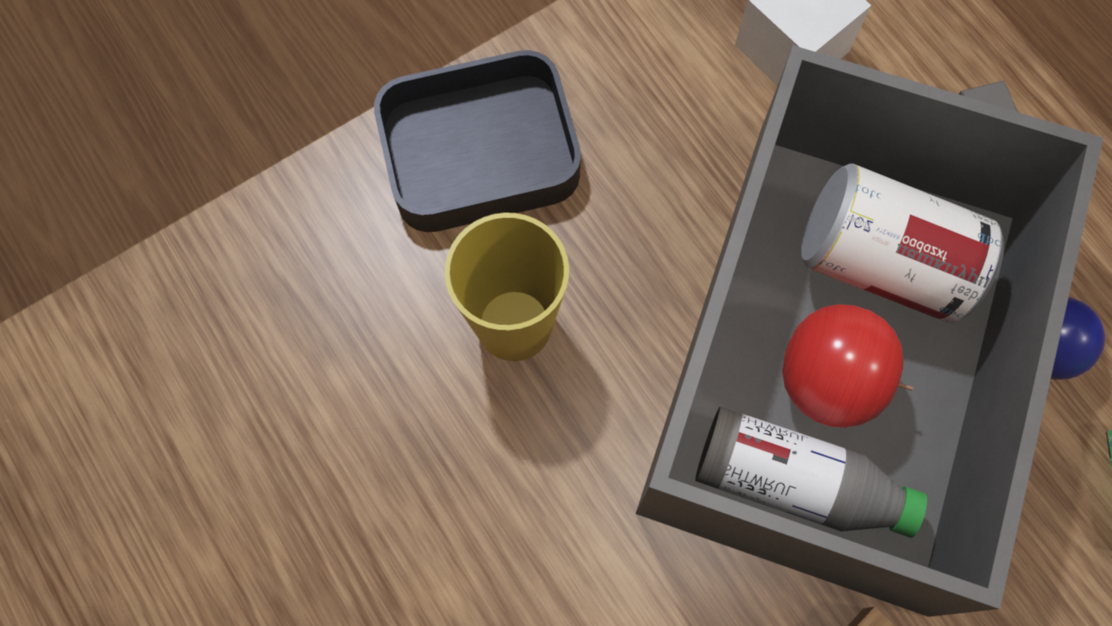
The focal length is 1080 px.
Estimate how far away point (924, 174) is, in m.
0.768
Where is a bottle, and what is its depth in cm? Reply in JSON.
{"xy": [805, 477], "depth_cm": 67.6}
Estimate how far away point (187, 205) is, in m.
1.535
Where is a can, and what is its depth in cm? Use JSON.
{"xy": [902, 244], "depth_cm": 68.3}
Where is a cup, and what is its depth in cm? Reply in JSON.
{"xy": [508, 283], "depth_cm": 75.2}
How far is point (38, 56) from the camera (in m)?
1.609
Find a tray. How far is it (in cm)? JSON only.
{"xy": [477, 140], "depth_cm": 80.4}
